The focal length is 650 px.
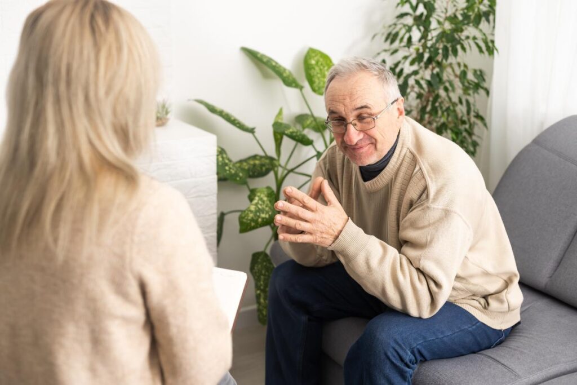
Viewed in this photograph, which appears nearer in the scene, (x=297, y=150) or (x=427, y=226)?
(x=427, y=226)

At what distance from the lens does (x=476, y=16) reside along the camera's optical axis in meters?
2.58

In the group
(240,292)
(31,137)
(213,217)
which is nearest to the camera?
(31,137)

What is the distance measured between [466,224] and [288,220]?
1.48 feet

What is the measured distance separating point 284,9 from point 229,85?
1.27ft

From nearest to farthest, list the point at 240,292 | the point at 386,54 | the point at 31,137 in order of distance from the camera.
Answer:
the point at 31,137 → the point at 240,292 → the point at 386,54

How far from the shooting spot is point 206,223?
2385mm

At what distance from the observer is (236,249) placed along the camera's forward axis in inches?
109

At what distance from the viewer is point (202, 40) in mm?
2480

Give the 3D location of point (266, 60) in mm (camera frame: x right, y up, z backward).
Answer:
(-85, 504, -2477)

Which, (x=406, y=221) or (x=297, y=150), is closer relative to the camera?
(x=406, y=221)

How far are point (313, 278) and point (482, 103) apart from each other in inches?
63.7

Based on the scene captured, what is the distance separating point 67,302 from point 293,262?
1150 millimetres

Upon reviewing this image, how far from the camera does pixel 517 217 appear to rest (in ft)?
7.02

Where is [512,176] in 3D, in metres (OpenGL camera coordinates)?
(0.77, 0.05, -2.23)

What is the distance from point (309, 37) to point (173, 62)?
0.61 m

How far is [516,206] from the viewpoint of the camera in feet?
7.08

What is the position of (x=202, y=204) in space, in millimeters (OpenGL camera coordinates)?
(-312, -45, -2336)

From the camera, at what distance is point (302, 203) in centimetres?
163

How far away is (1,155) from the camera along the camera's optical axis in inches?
37.6

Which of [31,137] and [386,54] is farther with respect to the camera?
[386,54]

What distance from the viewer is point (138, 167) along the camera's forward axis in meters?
0.99

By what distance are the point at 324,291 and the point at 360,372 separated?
0.32m
